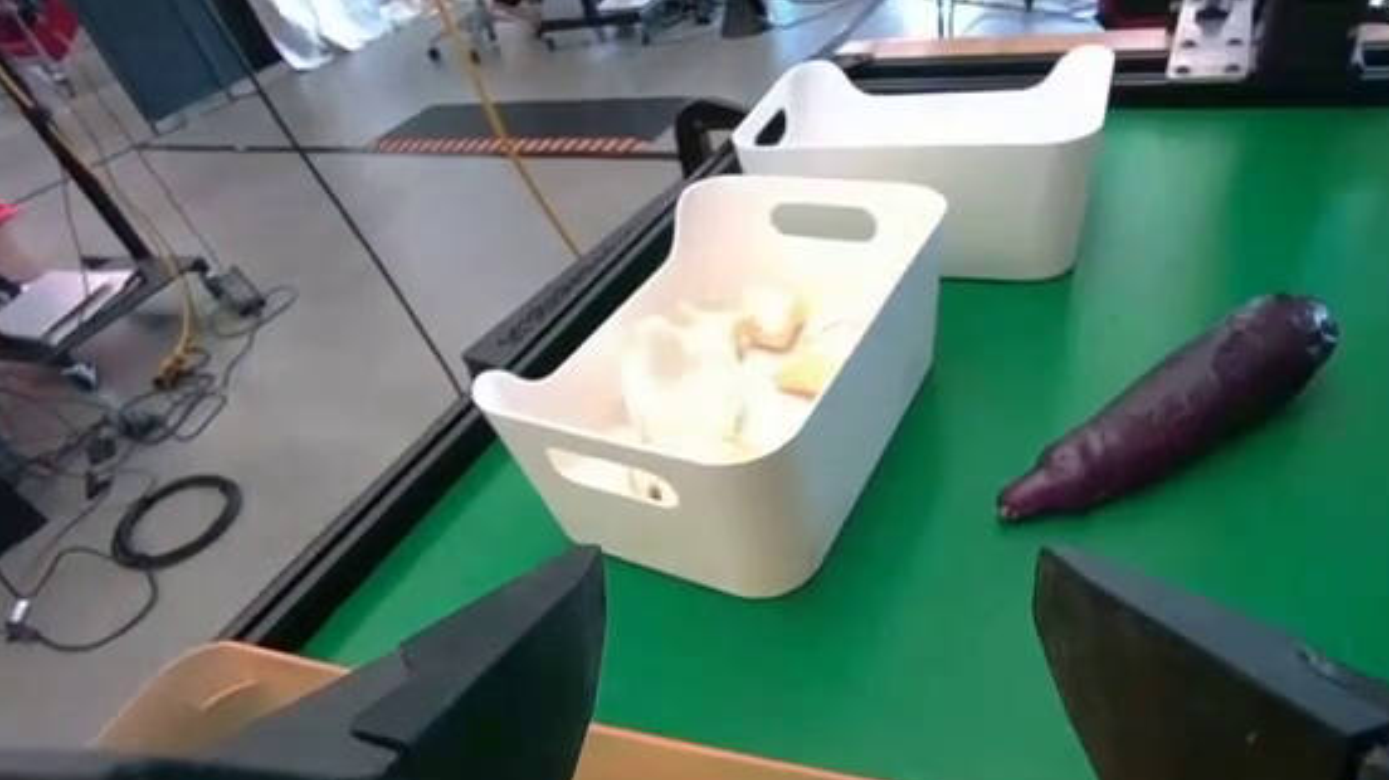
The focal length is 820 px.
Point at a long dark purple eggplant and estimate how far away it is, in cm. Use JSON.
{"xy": [1231, 378], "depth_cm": 31.6}
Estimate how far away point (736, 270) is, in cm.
43.5
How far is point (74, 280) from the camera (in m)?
2.536
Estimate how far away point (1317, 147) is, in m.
0.495
